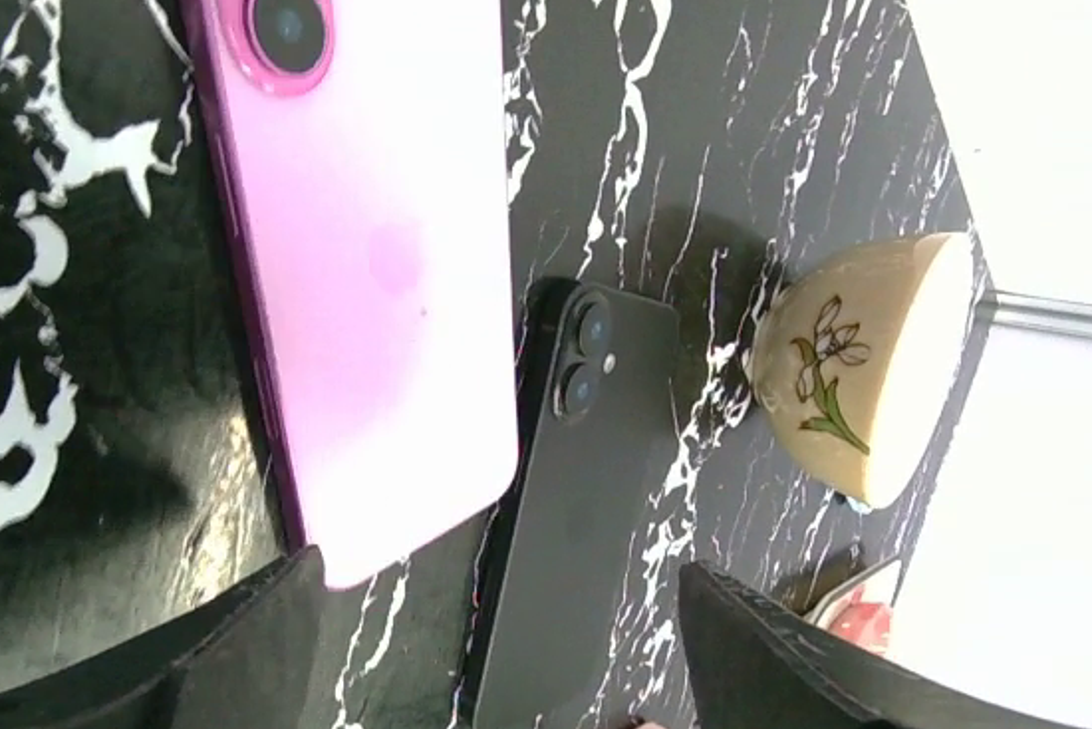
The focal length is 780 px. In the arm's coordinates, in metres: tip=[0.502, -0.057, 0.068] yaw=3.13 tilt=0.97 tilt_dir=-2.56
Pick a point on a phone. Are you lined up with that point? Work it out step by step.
Phone: pixel (350, 106)
Spot straight below the gripper: (353, 507)
Offset right in the picture: about 0.004 m
Offset up in the picture: about 0.083 m
Picture right, in the arm's axes = (cos(yaw), sin(yaw)) = (cos(3.13), sin(3.13)) = (-1.000, 0.012)
Picture up, in the arm's axes = (-sin(yaw), cos(yaw)) = (-0.012, -1.000)
Move = offset right * picture right + offset up * picture up = 0.004 * (-1.000, 0.012) + 0.083 * (-0.012, -1.000) = (-0.005, -0.083) m
Goal = tip + move = (0.502, -0.057) + (-0.005, -0.083) = (0.497, -0.140) m
Length of the move = sqrt((-0.005)^2 + (-0.083)^2) = 0.083 m
Lined up (within 0.02 m)? 0.083 >= 0.02, so no
